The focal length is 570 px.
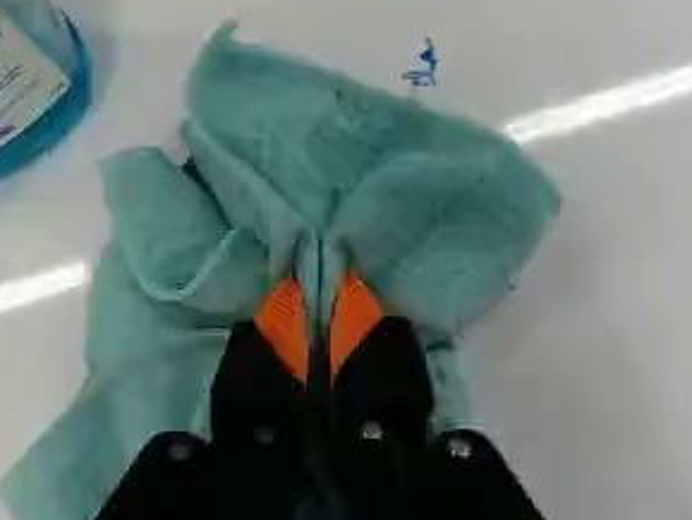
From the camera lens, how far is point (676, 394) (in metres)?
0.199

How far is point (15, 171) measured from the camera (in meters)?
0.246

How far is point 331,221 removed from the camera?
160 millimetres

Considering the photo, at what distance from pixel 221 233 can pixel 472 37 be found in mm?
140

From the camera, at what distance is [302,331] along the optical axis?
0.144m

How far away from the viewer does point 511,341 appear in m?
0.209

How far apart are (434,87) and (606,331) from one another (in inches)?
4.48

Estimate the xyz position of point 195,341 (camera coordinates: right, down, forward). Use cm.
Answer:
(-4.7, 2.5, 17.8)

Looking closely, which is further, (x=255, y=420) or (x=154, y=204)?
(x=154, y=204)

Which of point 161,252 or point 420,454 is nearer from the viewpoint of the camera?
point 420,454

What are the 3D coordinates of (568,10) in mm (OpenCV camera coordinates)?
(93, -105, 236)

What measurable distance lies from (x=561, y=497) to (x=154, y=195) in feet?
0.543

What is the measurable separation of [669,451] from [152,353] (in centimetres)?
16.9

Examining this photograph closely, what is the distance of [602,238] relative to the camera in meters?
0.213

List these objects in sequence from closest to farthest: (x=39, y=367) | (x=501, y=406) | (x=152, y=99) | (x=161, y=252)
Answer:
(x=161, y=252) → (x=501, y=406) → (x=39, y=367) → (x=152, y=99)

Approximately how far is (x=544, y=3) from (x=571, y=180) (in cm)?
8.1

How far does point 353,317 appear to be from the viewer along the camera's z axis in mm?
146

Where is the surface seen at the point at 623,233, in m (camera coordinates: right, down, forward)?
(0.100, -0.010, 0.213)

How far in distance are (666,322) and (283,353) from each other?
14.2 centimetres

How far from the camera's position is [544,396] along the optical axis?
20.3cm

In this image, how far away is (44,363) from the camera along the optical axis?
0.225m

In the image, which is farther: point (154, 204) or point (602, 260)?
point (602, 260)

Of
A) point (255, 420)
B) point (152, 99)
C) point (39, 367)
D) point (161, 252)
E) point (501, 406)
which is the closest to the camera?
point (255, 420)
